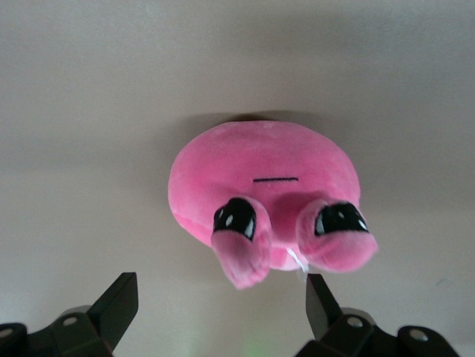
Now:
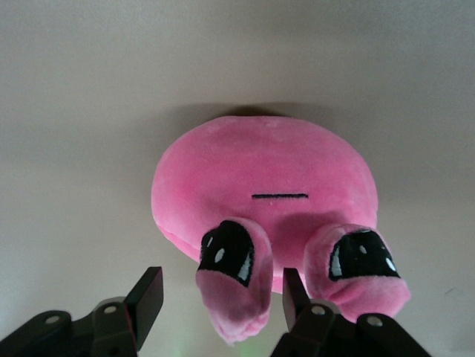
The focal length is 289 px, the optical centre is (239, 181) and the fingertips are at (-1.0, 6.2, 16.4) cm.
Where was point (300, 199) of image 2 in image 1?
[291, 182]
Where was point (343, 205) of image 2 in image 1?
[327, 186]
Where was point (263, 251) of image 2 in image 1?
[263, 217]
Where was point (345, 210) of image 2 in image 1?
[329, 190]
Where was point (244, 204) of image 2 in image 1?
[247, 186]
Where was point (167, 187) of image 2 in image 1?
[183, 179]
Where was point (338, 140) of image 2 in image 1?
[323, 138]
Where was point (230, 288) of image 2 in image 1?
[238, 240]
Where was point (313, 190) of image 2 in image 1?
[302, 175]
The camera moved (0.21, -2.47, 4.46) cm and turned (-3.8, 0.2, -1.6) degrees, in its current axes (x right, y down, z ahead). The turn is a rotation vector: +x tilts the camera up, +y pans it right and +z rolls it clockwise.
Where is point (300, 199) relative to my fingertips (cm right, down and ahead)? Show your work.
Match in image 1: (291, 182)
Lens distortion: small
Corrected for the turn = (291, 182) rotated by (3.8, -0.2, 1.6) degrees = (290, 164)
Shift in y = 164 - 199 = -35 px
Pixels from centre = 164 - 181 = -17 px
Depth = (focal length * move down - pixels from centre * move ahead) / shift = (289 * (-2.47) - (-17) * 4.46) / (-35) = (-713.83 - (-75.82)) / (-35) = -638.01 / (-35) = 18.2 cm
Right of the camera = (x - centre x) * depth / focal length = (300 - 239) * 18.2 / 289 = 3.8 cm
Down from the camera = (y - centre y) * depth / focal length = (199 - 181) * 18.2 / 289 = 1.1 cm
Offset = (right, down, depth) - fingertips = (3.8, 1.1, 18.2) - (-1.0, 6.2, 16.4) = (4.8, -5.1, 1.8) cm
If I closed now, would that point be between the fingertips? no
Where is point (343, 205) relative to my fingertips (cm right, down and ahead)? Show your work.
Match in image 1: (327, 186)
Lens distortion: small
Corrected for the turn = (327, 186) rotated by (3.8, -0.2, 1.6) degrees = (326, 169)
Shift in y = 169 - 205 = -36 px
Pixels from centre = 169 - 181 = -12 px
Depth = (focal length * move down - pixels from centre * move ahead) / shift = (289 * (-2.47) - (-12) * 4.46) / (-36) = (-713.83 - (-53.52)) / (-36) = -660.31 / (-36) = 18.3 cm
Right of the camera = (x - centre x) * depth / focal length = (343 - 239) * 18.3 / 289 = 6.6 cm
Down from the camera = (y - centre y) * depth / focal length = (205 - 181) * 18.3 / 289 = 1.5 cm
Offset = (right, down, depth) - fingertips = (6.6, 1.5, 18.3) - (-1.0, 6.2, 16.4) = (7.6, -4.7, 1.9) cm
If I closed now, would that point be between the fingertips? no
